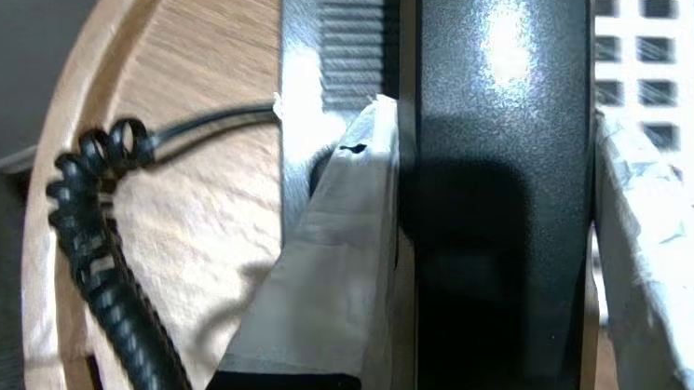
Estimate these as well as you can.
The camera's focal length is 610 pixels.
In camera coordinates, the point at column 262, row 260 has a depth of 21.7cm.
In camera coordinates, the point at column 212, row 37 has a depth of 22.0cm.
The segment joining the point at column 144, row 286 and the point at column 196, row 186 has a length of 3.7cm.
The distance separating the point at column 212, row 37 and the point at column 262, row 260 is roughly 8.0cm.
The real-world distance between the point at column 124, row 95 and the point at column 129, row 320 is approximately 7.5cm.
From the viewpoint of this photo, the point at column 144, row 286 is 21.8cm away.
